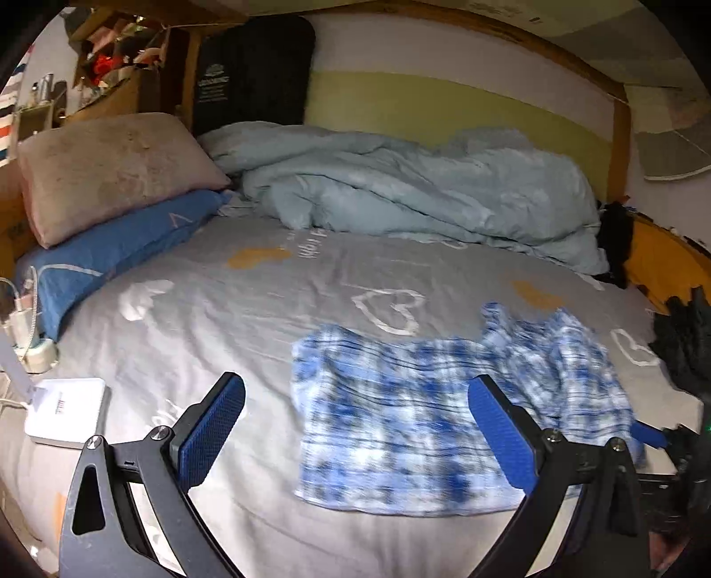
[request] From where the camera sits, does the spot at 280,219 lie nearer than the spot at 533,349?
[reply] No
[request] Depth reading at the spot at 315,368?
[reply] Close to 233 mm.
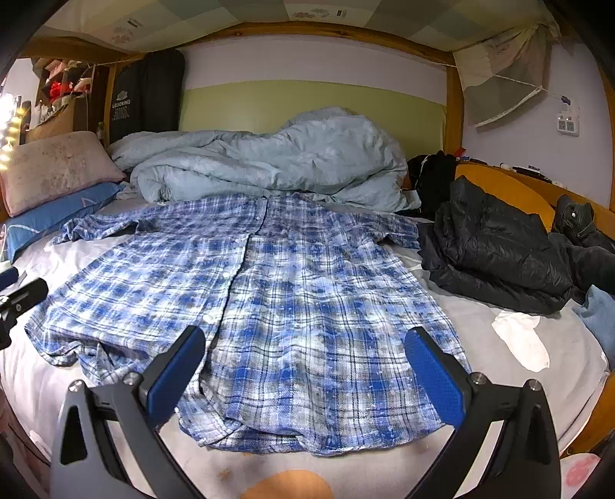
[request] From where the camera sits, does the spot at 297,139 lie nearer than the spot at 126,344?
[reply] No
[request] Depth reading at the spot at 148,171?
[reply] Close to 752 mm.
